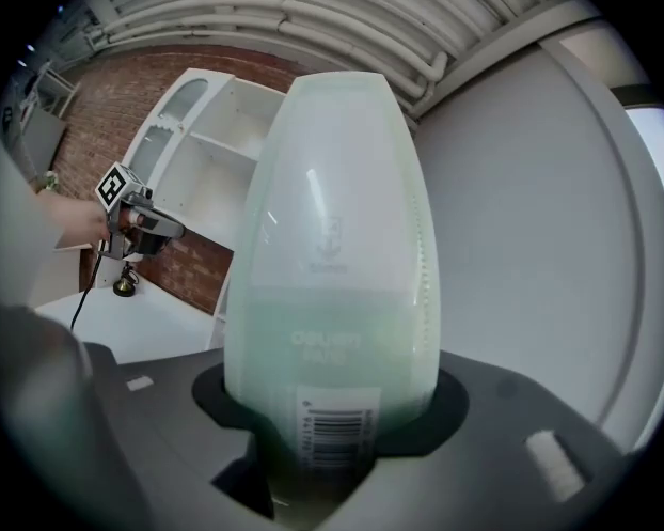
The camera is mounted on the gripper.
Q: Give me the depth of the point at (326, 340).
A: 2.5 in
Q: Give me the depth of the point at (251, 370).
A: 2.4 in
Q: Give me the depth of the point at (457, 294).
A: 14.8 in
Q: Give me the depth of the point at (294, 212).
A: 2.9 in
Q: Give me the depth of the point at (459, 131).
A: 20.2 in
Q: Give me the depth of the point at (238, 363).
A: 2.4 in
